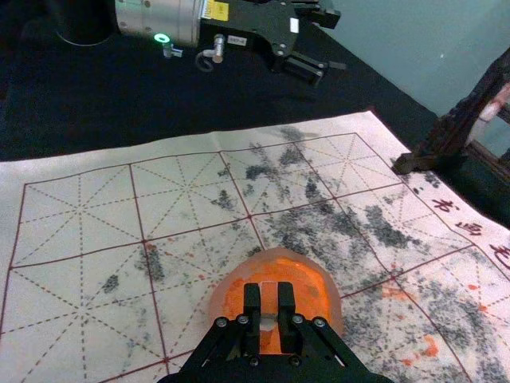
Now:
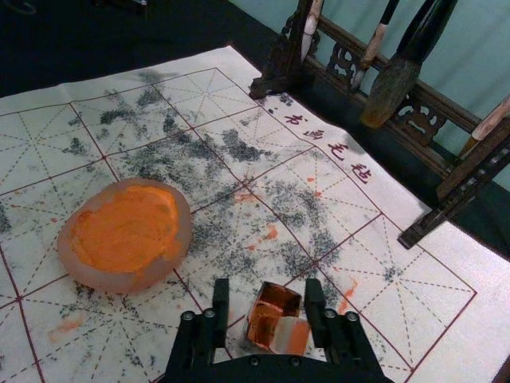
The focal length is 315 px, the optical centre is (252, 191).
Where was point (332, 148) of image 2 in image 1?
[496, 251]
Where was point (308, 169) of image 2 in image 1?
[469, 273]
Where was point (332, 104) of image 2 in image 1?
[487, 193]
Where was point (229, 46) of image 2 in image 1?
[369, 111]
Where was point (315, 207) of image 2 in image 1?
[481, 325]
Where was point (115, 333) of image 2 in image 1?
out of view
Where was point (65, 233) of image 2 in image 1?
[217, 298]
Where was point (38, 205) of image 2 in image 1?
[188, 257]
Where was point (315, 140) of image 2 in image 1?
[472, 236]
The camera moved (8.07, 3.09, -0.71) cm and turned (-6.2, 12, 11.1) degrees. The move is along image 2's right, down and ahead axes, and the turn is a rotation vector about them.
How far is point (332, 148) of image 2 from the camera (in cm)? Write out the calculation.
Match in image 1: (496, 251)
Lens distortion: small
With the camera's turn undone = (496, 251) rotated by (6.2, -12, -11.1) degrees = (406, 175)
Shift in x = 406 - 332 = 74 px
Pixels from centre = 406 - 252 = 154 px
Depth = (focal length × move right - pixels from centre × move ahead) / shift = (315 × 8.07 - 154 × (-0.71)) / 74 = (2542.05 - (-109.34)) / 74 = 2651.39 / 74 = 35.8 cm
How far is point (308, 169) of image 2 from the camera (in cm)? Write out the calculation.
Match in image 1: (469, 273)
Lens distortion: small
With the camera's turn undone = (469, 273) rotated by (6.2, -12, -11.1) degrees = (388, 199)
Shift in x = 388 - 308 = 80 px
Pixels from centre = 388 - 252 = 136 px
Depth = (focal length × move right - pixels from centre × move ahead) / shift = (315 × 8.07 - 136 × (-0.71)) / 80 = (2542.05 - (-96.56)) / 80 = 2638.61 / 80 = 33.0 cm
